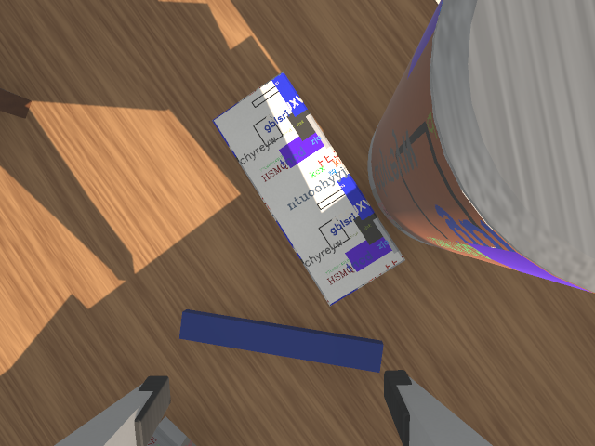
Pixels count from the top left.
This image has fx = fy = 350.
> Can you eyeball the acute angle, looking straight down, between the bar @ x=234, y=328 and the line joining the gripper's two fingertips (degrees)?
9
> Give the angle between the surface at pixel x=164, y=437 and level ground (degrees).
90
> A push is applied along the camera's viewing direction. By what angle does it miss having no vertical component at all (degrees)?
84
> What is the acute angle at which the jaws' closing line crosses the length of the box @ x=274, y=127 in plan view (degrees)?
59
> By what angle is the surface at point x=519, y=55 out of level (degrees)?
0
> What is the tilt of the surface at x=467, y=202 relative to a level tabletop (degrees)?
88
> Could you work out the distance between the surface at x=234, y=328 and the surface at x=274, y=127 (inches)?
3.7
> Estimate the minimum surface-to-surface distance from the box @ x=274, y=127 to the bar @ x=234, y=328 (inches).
0.7
